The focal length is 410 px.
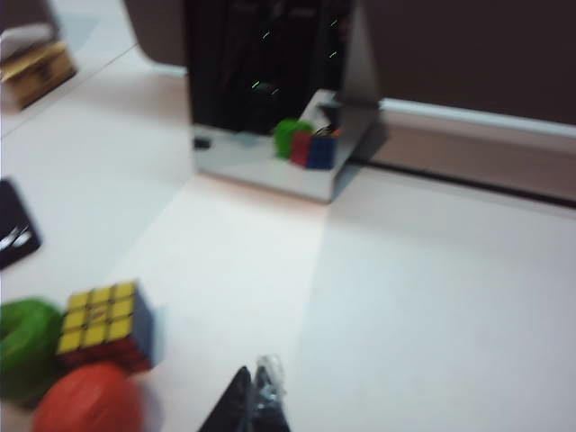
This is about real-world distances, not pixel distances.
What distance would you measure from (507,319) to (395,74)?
0.354m

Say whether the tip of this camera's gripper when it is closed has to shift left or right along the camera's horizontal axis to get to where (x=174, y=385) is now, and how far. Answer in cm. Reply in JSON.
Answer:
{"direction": "left", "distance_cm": 9.3}

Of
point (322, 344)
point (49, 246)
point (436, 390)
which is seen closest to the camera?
point (436, 390)

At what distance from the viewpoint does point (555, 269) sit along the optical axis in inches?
15.75

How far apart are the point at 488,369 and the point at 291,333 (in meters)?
0.168

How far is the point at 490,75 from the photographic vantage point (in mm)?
517

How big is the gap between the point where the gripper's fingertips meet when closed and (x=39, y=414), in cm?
26.7

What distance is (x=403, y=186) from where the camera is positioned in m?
0.499

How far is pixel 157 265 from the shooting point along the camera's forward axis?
1.465 ft

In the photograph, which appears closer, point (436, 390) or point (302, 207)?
point (436, 390)

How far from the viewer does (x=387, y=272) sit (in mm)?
414

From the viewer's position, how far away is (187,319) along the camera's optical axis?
39.6 cm

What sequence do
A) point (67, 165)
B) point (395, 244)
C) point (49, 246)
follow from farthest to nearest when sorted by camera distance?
point (67, 165) > point (49, 246) > point (395, 244)

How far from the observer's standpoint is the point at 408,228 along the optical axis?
0.453m

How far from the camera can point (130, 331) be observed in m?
0.327

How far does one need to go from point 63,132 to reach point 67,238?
0.245 meters

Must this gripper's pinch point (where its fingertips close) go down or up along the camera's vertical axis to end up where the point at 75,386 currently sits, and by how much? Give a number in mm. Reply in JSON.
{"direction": "down", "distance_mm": 82}

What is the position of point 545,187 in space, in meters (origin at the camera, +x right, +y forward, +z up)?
(0.293, 0.477, 0.031)

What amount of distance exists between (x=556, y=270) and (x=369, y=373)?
0.703 ft

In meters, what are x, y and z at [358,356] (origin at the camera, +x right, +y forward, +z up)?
(0.057, 0.355, -0.123)

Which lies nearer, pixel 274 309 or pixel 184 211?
pixel 274 309

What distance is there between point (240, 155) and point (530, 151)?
1.207 feet

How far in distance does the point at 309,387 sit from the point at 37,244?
0.354 m

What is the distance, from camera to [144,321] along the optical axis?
36.5 cm

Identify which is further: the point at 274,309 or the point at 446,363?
the point at 274,309

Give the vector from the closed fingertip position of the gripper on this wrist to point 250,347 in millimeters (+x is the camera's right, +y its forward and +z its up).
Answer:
(-30, 274, -83)

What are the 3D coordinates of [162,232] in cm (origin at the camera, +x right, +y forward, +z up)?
(-15.3, 48.0, -2.1)
